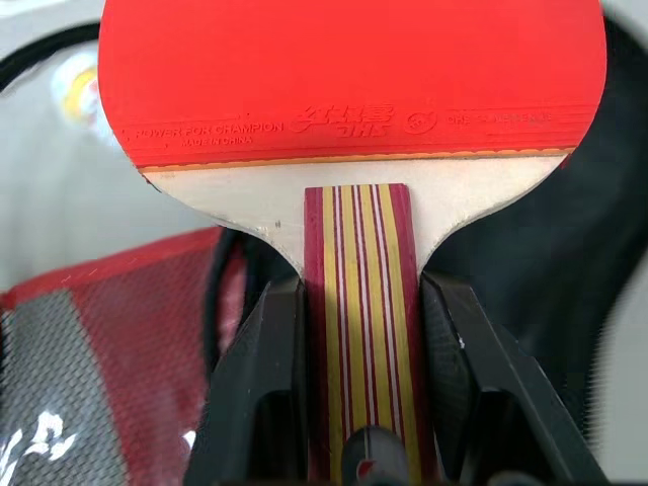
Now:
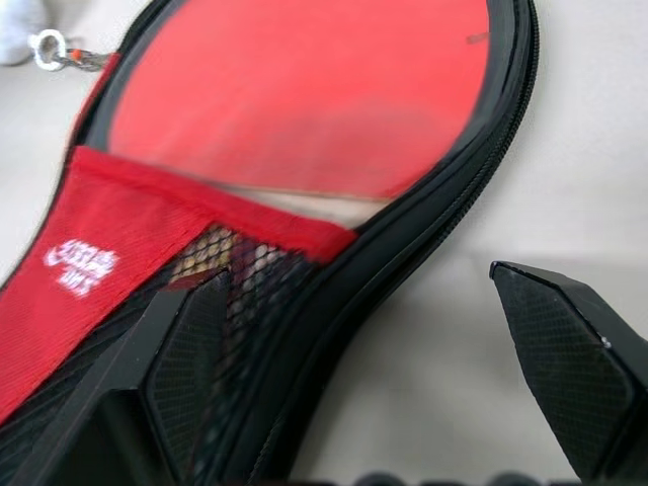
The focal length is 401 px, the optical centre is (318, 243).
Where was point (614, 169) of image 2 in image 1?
out of view
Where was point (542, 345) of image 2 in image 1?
on the gripper
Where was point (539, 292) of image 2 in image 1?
on the gripper
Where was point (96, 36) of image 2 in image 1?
hidden
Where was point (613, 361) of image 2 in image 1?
on the gripper
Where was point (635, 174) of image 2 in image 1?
out of view
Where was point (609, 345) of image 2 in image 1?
on the gripper
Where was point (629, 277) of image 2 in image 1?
out of view
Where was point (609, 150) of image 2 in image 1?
out of view
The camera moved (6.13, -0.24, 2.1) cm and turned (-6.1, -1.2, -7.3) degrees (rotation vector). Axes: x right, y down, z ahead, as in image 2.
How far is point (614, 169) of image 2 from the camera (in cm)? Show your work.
Same point in image 1: out of view, so can't triangulate
Estimated depth ≈ 11.8 cm
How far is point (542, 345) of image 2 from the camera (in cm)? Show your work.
Same point in image 1: it moves with the camera, so can't triangulate
Estimated depth ≈ 8.2 cm
